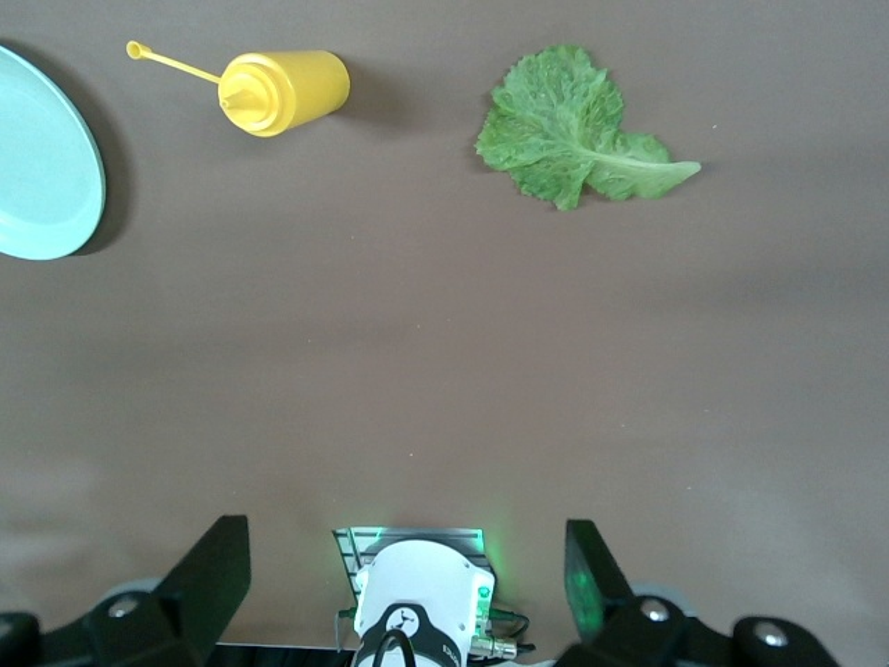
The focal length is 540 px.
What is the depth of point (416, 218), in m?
0.498
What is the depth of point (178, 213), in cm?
52.2
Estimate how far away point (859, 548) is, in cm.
62.2
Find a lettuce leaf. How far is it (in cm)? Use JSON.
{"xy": [577, 128], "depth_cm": 42.3}
